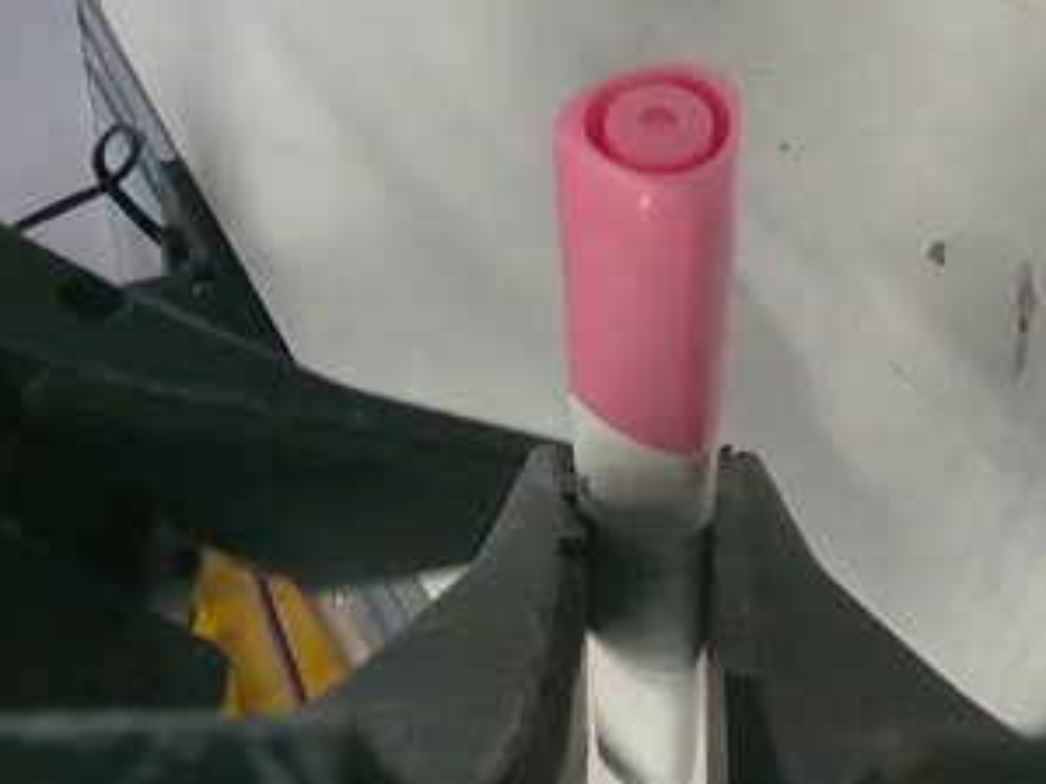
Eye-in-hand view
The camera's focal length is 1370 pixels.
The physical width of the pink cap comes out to 11 millimetres.
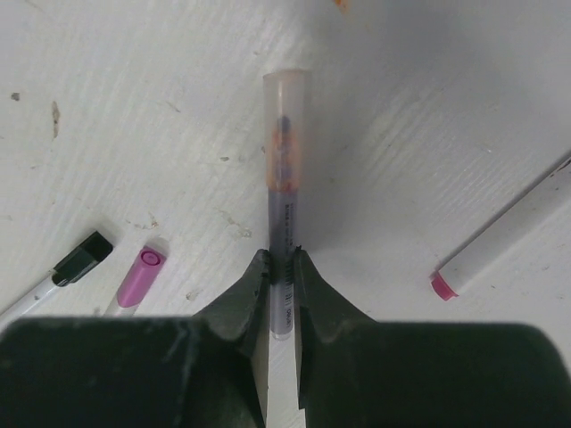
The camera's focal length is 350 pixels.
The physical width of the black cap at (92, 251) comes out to 11 millimetres.
